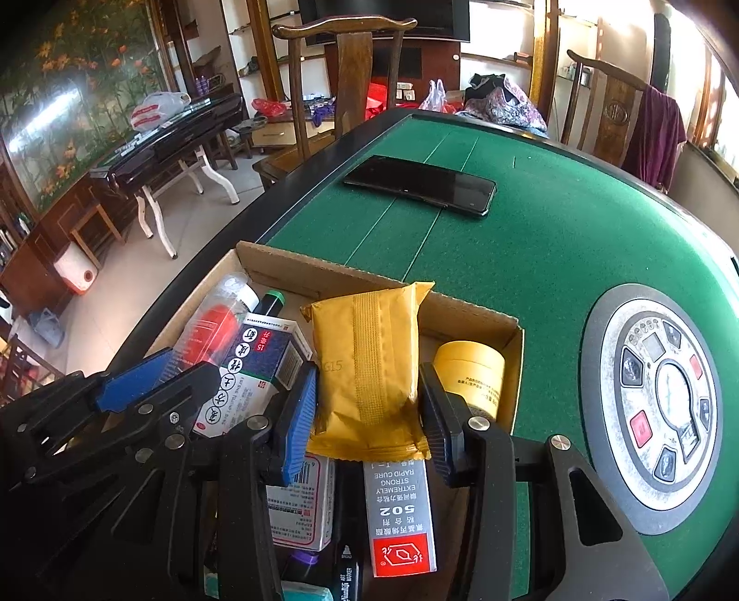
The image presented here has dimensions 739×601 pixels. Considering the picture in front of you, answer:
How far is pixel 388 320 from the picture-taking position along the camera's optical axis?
11.0 centimetres

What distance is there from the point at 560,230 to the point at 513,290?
0.364 feet

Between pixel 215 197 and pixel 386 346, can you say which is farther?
pixel 215 197

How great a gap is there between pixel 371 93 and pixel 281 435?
223.4cm

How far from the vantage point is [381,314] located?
0.367 ft

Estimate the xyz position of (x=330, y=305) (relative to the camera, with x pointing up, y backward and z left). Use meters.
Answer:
(-0.002, -0.118, 0.015)

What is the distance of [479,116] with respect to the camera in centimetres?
129.0

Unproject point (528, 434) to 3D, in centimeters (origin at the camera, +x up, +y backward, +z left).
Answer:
(-7.6, -13.1, -9.3)

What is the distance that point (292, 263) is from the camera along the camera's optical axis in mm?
174

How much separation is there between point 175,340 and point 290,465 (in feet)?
0.464

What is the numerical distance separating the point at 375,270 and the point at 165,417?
0.556 feet

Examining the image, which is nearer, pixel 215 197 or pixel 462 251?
pixel 462 251

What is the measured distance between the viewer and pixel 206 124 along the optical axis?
41.89 inches

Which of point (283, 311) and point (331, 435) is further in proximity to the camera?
point (283, 311)

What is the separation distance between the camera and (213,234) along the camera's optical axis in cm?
150.5

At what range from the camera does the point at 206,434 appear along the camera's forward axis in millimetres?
108

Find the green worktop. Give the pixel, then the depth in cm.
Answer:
[554, 259], 20.6 cm

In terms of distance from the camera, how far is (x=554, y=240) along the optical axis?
0.221m
